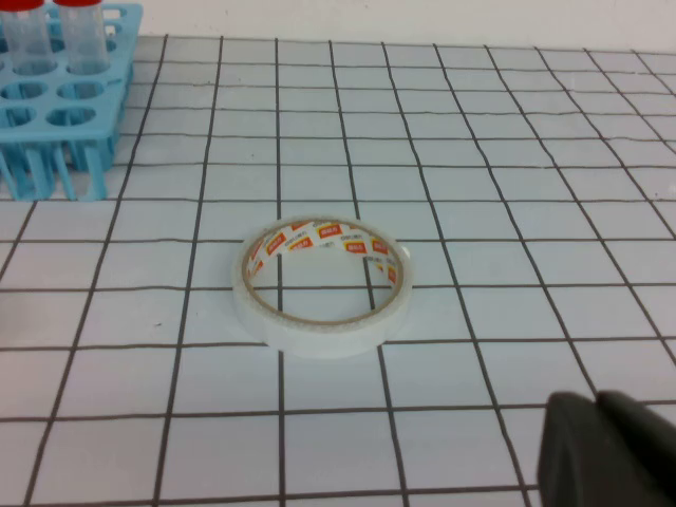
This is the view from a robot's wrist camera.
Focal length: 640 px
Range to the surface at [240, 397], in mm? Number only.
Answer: 267
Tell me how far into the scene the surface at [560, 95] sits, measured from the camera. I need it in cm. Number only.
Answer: 49.3
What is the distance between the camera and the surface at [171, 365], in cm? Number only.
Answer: 27.7
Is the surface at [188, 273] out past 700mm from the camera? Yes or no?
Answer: no
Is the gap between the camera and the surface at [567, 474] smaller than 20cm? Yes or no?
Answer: yes
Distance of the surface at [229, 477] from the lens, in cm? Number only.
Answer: 24.0
